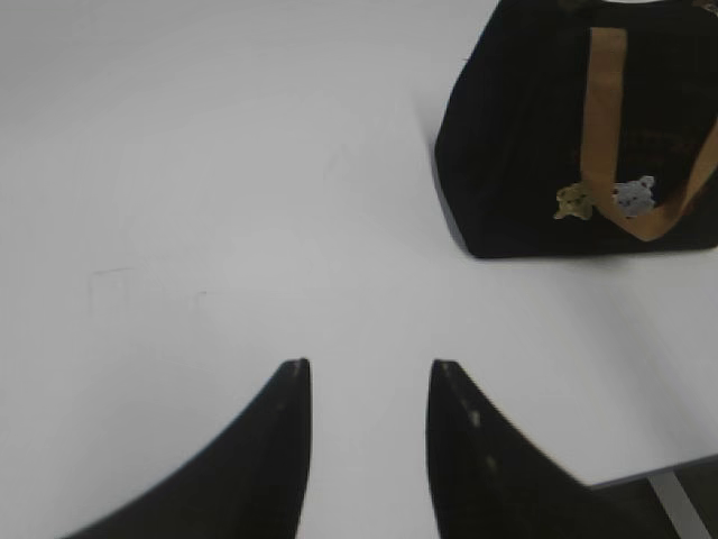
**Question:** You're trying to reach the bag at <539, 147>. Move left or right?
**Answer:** right

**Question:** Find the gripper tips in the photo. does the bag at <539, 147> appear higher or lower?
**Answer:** higher

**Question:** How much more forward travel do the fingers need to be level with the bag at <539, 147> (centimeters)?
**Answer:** about 21.7 cm

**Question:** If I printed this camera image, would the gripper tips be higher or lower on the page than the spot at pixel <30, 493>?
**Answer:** higher

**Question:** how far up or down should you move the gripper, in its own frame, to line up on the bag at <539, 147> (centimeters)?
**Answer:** up by 1.9 cm

